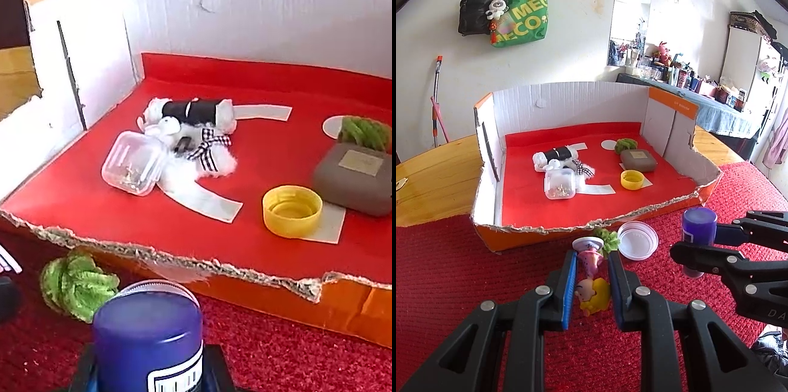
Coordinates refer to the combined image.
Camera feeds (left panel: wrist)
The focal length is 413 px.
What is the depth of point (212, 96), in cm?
31.2
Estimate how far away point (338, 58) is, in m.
0.26
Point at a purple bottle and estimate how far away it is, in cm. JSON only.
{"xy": [148, 361], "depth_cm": 9.1}
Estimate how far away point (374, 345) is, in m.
0.15
